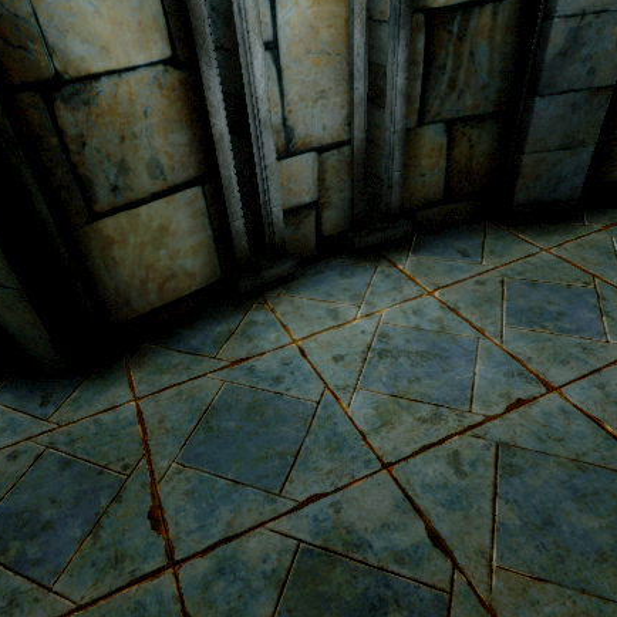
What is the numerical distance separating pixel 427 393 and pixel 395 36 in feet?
6.59

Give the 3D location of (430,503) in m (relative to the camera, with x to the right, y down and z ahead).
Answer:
(0.48, 0.78, 1.83)

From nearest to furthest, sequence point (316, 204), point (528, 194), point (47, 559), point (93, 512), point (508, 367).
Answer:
point (47, 559) → point (93, 512) → point (508, 367) → point (316, 204) → point (528, 194)

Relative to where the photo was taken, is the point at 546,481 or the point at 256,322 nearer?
the point at 546,481

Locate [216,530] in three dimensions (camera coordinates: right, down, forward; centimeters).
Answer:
(-37, 89, 177)

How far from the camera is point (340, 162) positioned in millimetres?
2991

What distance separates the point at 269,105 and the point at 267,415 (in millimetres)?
1671

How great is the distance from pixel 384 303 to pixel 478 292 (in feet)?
1.91

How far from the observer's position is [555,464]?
1.94 meters

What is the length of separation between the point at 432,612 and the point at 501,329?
61.7 inches

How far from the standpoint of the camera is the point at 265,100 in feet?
8.19

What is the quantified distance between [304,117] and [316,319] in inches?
47.1

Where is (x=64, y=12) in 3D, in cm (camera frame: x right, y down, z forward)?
(-100, -121, 183)

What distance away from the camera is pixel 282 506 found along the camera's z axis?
1.84 meters

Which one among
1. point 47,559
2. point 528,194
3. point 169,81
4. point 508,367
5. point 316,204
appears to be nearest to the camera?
point 47,559

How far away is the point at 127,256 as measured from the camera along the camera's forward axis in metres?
2.44

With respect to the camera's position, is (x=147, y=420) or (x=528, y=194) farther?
(x=528, y=194)

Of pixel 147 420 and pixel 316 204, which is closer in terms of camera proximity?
pixel 147 420

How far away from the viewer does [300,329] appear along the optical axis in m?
2.74

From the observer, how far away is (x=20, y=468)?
6.73 feet

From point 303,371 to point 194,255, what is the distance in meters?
0.98

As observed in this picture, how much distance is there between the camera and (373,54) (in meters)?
2.90

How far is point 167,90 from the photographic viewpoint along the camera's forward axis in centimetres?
222
